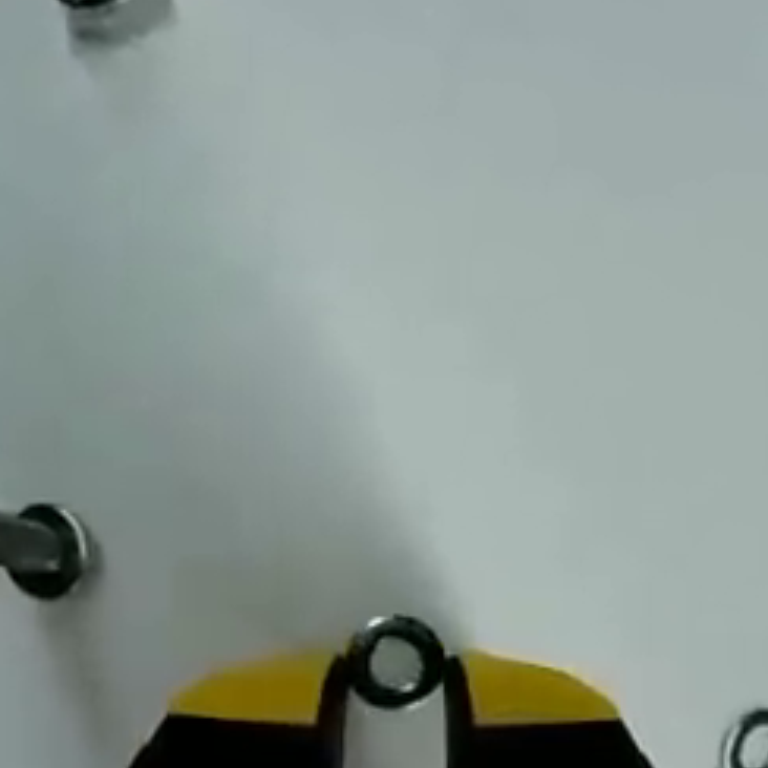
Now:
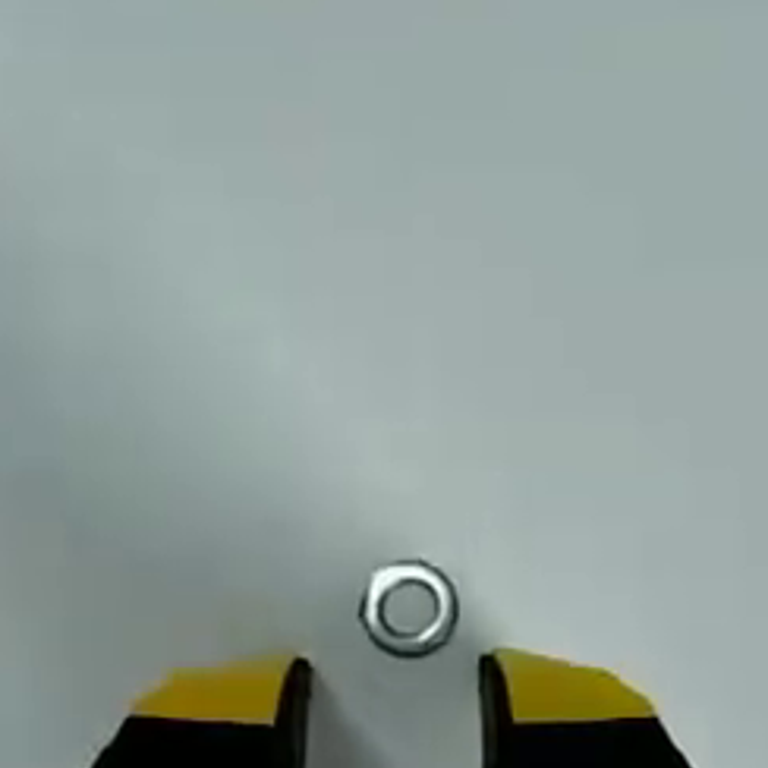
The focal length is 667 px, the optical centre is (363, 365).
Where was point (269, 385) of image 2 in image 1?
[685, 526]
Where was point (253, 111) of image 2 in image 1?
[673, 200]
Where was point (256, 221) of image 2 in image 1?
[683, 339]
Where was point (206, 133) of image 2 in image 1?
[628, 208]
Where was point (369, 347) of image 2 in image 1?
[766, 507]
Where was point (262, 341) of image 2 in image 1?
[684, 478]
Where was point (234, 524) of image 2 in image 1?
[634, 661]
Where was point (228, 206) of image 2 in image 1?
[655, 309]
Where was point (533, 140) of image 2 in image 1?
out of view
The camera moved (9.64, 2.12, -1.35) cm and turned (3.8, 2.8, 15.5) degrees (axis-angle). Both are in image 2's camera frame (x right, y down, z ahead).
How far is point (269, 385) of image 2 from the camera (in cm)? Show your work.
Match in image 1: (685, 526)
Lens distortion: too large to triangulate
Depth ~ 15.1 cm
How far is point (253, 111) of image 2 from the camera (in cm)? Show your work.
Match in image 1: (673, 200)
Lens distortion: too large to triangulate
Depth ~ 18.7 cm
